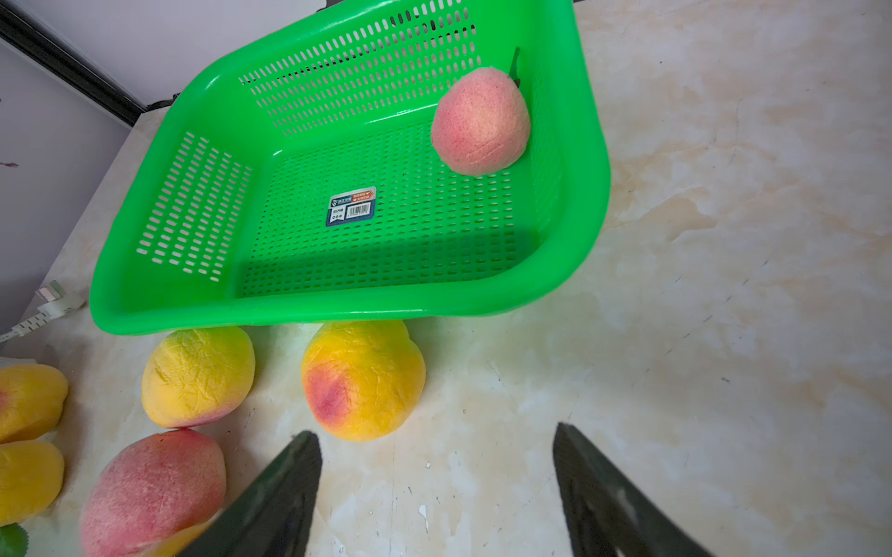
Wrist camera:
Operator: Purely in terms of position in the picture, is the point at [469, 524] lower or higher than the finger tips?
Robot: Lower.
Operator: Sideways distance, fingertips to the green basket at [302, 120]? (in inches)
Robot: Left by 6.1 in.
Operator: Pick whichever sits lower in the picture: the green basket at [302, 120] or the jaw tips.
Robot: The jaw tips.
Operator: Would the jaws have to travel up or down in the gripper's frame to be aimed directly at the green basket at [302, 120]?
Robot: Up.
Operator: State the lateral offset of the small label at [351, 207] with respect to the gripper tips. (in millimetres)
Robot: Left by 88 mm.
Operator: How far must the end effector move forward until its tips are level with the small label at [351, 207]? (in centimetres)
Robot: 24.7 cm.
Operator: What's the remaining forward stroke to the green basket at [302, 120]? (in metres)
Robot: 0.325 m.
